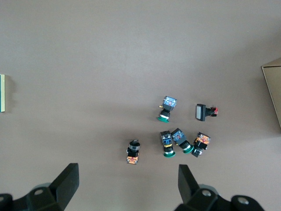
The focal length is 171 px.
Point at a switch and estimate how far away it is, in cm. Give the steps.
Pixel: (2, 93)
Edge pixels: (2, 74), (2, 112)
Span in the image = 112 - 74 = 38 px
Real span: about 11.8 cm
Distance from the camera = focal length * real span / span in the image = 171 * 11.8 / 38 = 53.1 cm
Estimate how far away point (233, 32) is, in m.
0.504
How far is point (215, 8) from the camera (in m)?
0.495
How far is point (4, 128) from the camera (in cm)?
56.1
